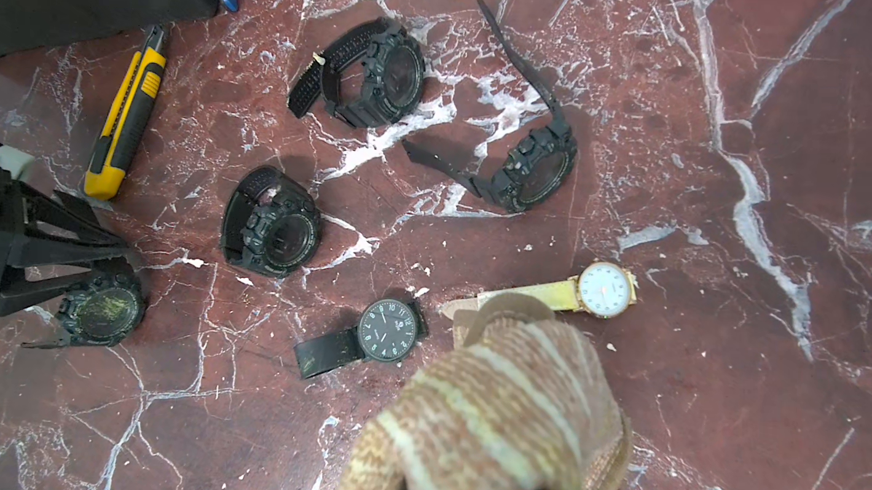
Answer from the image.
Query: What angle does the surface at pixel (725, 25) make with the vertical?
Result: 90°.
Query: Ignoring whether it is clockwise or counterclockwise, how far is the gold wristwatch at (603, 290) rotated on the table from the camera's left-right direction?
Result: 1°.
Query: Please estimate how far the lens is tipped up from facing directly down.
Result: 19°.
